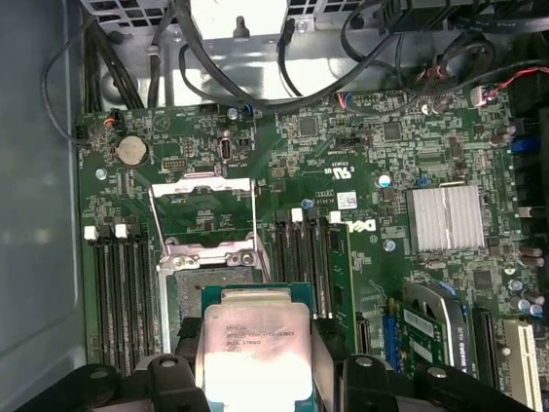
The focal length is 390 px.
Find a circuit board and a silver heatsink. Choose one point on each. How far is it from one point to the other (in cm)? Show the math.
Circuit board: pixel (327, 163), depth ≈ 26.7 cm
Silver heatsink: pixel (446, 214), depth ≈ 25.3 cm
Offset across the image ≈ 8.3 cm
Depth offset = 26.7 - 25.3 = 1.4 cm
Distance = √(offset across the image² + depth offset²) = √(8.3² + 1.4²) = 8.4 cm
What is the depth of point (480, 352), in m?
0.25
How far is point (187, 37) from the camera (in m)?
0.20
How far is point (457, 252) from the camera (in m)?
0.26
